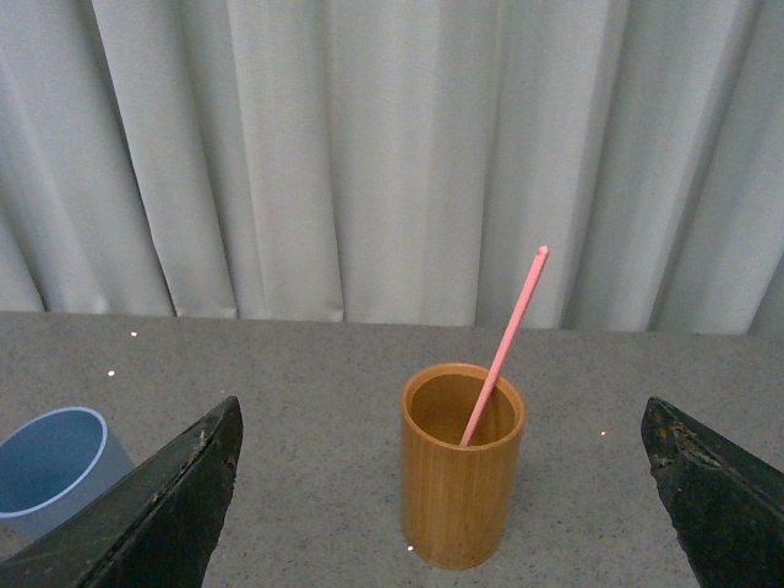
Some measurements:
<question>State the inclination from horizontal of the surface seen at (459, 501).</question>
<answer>90°</answer>
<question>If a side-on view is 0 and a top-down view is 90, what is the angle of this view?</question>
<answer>30°</answer>
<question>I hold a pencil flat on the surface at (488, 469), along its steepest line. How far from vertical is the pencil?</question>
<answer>1°</answer>
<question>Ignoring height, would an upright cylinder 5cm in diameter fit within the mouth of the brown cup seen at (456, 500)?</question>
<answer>yep</answer>
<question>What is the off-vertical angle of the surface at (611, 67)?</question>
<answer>1°</answer>
